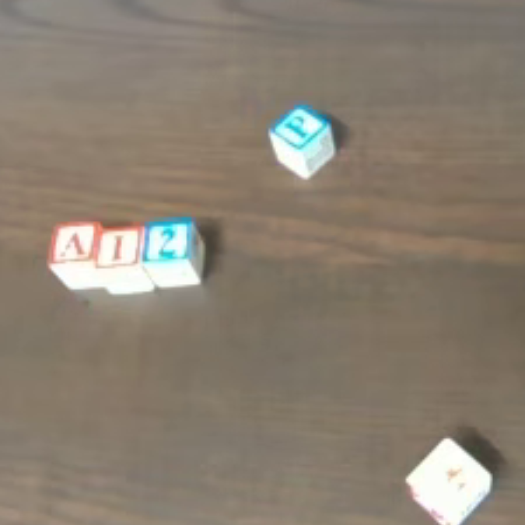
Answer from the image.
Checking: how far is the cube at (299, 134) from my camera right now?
48.9 cm
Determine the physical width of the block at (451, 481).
3.3 cm
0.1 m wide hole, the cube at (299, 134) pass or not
yes
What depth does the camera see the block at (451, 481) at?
36.8 cm
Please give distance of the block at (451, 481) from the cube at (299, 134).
24.1 cm
